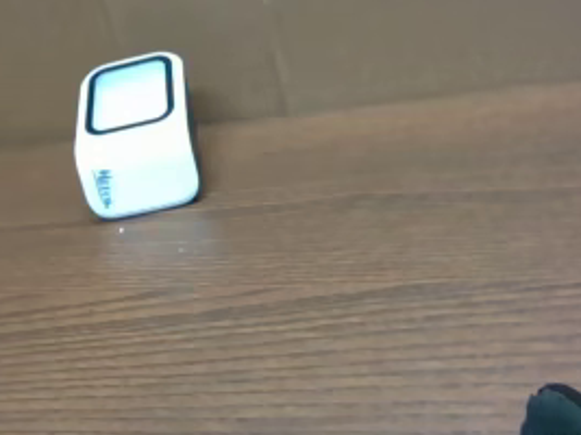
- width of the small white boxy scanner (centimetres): 9.1
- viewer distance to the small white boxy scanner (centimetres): 53.0
